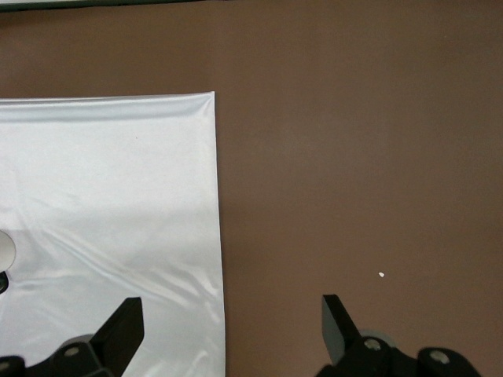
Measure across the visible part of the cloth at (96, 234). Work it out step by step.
True span: about 40.8 cm
Edge pixels: (8, 234), (219, 234)
Span in the image = 219 - 8 = 211 px
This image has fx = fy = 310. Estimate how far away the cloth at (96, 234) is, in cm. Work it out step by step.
Distance from the camera = focal length * true span / span in the image = 310 * 40.8 / 211 = 59.9 cm
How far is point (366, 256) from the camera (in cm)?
56.7
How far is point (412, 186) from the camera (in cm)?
55.9
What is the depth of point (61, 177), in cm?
57.1
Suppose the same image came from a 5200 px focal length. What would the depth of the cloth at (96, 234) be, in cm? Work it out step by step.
Distance from the camera = focal length * true span / span in the image = 5200 * 40.8 / 211 = 1005.5 cm
